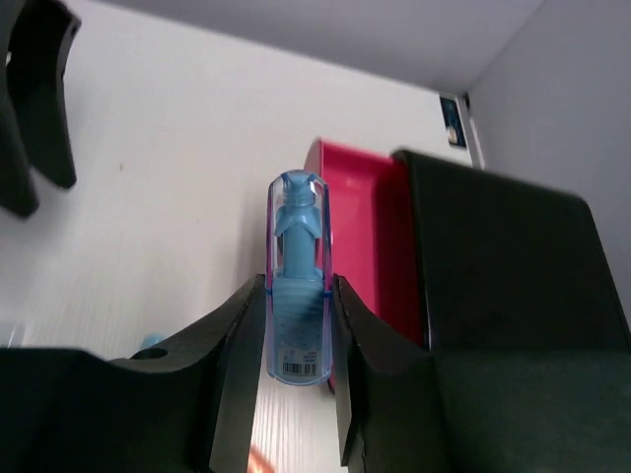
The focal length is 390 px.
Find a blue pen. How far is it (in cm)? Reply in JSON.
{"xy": [299, 227], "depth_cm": 13.7}
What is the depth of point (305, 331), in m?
0.14
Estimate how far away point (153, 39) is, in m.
0.52
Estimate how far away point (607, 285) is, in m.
0.32
